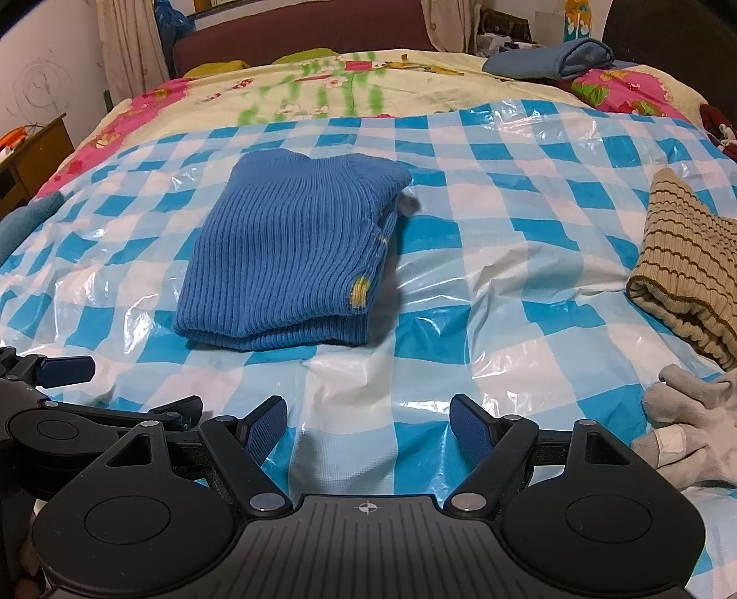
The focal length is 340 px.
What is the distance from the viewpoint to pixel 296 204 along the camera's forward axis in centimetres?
26.3

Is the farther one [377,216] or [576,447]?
[377,216]

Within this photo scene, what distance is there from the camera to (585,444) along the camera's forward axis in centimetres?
7.0

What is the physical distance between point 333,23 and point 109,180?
179.6 centimetres

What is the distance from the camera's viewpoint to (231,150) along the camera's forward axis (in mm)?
462

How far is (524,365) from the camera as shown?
211 mm

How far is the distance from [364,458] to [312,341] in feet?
0.316

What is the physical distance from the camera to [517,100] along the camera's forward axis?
45.0 cm

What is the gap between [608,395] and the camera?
0.175 meters

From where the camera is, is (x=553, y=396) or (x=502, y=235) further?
(x=502, y=235)

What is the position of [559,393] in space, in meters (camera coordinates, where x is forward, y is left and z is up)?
(0.189, -0.120, -0.047)

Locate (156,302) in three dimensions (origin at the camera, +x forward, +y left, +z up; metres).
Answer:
(0.278, 0.198, 0.015)

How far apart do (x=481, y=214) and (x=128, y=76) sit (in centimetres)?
245.6

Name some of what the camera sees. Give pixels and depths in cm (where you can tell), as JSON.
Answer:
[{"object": "bed", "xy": [414, 69]}, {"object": "folded dark blue cloth", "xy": [548, 58], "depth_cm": 55.3}, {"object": "tan striped cloth", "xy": [686, 267]}]

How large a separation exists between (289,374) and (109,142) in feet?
3.337

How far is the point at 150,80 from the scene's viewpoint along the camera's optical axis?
148.6 centimetres

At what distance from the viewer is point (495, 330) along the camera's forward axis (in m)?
0.243

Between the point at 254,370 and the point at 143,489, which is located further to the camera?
the point at 254,370
